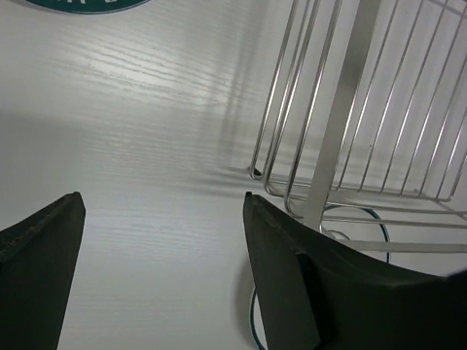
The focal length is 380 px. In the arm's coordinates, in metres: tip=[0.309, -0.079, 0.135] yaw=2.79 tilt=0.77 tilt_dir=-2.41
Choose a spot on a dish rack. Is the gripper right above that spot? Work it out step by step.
Dish rack: at (375, 128)
Where the gripper would land: (90, 146)
Offset right in the image ≈ 0.279 m
Offset up in the image ≈ -0.005 m (as if seen from straight overhead; perspective puts the point's pixel above the landing spot)
Image right, in the arm's axes = (cos(yaw), sin(yaw)) = (cos(2.79), sin(2.79)) = (-0.939, 0.344)
Image up, in the arm's axes = (-sin(yaw), cos(yaw)) = (-0.344, -0.939)
Move = offset right × image right + offset up × image up = 0.279 × (-0.939, 0.344) + (-0.005) × (-0.344, -0.939) = (-0.260, 0.101) m
Target = tip + move = (0.309, -0.079) + (-0.260, 0.101) = (0.049, 0.022) m
Length of the move = √((-0.260)² + 0.101²) = 0.279 m
Lined up (within 0.02 m)? 0.279 ≥ 0.02, so no
